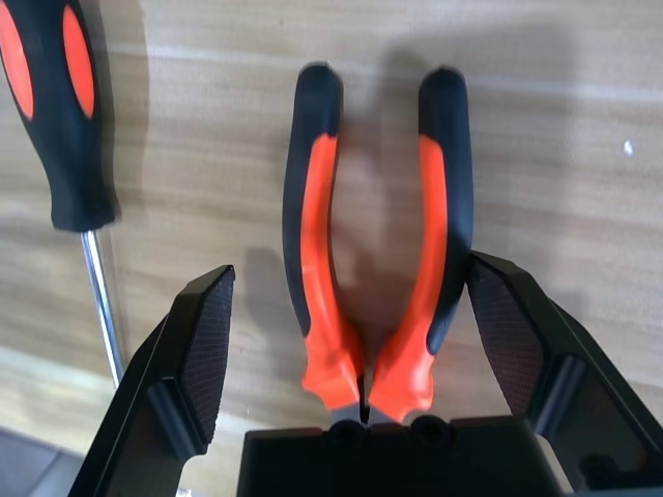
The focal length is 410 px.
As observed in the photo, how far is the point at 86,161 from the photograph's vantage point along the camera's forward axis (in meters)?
0.14

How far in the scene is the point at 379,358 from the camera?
5.28 inches

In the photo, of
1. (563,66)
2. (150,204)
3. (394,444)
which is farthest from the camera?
(150,204)

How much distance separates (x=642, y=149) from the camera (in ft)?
0.36

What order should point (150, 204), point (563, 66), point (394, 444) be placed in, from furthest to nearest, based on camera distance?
point (150, 204)
point (563, 66)
point (394, 444)

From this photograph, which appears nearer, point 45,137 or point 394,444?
point 394,444

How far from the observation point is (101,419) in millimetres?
199

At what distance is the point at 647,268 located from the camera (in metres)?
0.12

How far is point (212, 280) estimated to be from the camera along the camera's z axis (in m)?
0.11

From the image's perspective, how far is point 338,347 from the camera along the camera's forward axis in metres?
0.13

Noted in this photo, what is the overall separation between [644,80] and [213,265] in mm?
144

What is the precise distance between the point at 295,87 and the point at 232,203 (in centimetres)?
4.6

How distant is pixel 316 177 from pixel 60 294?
5.50 inches

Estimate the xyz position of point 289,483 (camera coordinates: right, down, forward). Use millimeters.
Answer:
(-5, 36, 62)

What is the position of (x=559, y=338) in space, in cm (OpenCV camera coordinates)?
(4.8, 1.8, 8.3)

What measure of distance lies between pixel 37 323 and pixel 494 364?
20.1cm

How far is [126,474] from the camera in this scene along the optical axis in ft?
0.22

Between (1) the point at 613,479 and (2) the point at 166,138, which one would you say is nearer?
(1) the point at 613,479

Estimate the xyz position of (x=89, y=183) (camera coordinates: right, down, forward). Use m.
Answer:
(-0.084, -0.023, 0.145)

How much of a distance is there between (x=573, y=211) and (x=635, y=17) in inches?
1.98

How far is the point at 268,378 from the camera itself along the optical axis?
16.5 cm

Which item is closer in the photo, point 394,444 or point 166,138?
point 394,444

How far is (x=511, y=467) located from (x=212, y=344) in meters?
0.07
